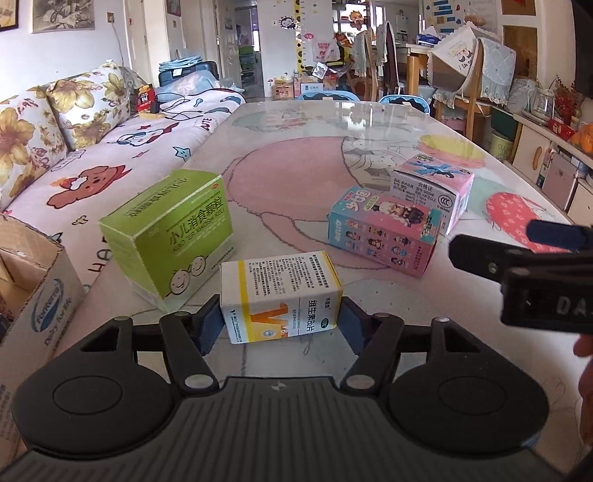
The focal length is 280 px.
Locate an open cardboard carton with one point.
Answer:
(41, 297)

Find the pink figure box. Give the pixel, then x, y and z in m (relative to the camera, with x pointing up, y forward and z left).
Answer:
[386, 230], at (0.003, 0.172, -0.068)

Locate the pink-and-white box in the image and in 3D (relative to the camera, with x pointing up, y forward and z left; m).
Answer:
(432, 191), at (0.037, 0.208, -0.128)

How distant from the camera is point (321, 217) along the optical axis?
0.795 ft

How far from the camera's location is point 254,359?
0.134 metres

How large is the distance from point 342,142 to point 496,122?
1612 millimetres

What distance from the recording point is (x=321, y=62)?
3.233 meters

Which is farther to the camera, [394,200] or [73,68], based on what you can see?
[73,68]

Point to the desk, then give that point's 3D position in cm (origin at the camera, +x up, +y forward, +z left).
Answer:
(297, 156), at (11.0, 37.5, -2.1)

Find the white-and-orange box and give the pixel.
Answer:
[280, 297]

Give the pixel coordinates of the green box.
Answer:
(169, 232)

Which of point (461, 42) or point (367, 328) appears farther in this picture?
point (461, 42)

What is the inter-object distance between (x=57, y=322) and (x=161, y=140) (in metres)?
0.819

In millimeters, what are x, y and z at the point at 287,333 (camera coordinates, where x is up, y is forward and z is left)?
(-48, 128, -3)

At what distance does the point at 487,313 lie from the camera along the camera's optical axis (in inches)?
5.47

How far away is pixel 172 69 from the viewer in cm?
143.8

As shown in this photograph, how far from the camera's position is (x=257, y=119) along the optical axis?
1.890 feet

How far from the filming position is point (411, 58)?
1438 mm

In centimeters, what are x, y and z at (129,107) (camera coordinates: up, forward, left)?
(66.9, 116.8, 79.6)

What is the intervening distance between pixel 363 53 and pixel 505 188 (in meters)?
2.322

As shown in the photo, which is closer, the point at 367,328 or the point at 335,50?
the point at 367,328

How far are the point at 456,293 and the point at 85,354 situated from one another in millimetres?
201

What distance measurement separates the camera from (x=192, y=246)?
6.30 inches
